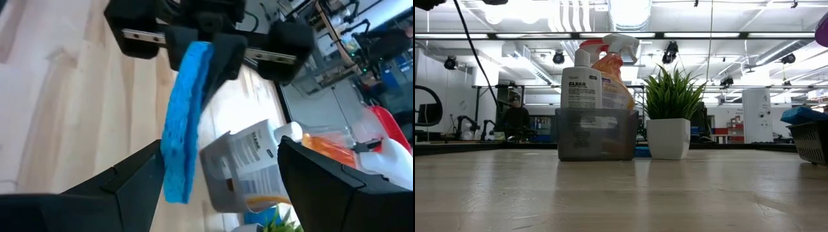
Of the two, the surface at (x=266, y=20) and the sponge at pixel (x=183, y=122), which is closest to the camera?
Of the surface at (x=266, y=20) and the sponge at pixel (x=183, y=122), nearest the camera position is the sponge at pixel (x=183, y=122).
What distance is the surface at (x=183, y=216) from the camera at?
The camera depth at the surface at (x=183, y=216) is 33.1 centimeters.
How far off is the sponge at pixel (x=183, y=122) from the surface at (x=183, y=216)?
Measured point to point, the surface at (x=183, y=216) and the sponge at pixel (x=183, y=122) are 27.6 centimeters apart.
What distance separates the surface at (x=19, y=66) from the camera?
From the look of it, the surface at (x=19, y=66) is 26.8 centimeters from the camera.
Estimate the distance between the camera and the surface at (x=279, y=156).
The distance between the lens and the surface at (x=279, y=156) is 10.8 centimeters.
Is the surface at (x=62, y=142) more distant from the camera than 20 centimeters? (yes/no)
Yes.
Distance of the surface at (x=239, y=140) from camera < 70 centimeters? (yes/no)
Yes.
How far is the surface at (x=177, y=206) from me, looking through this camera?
The depth of the surface at (x=177, y=206) is 33.3 centimeters.
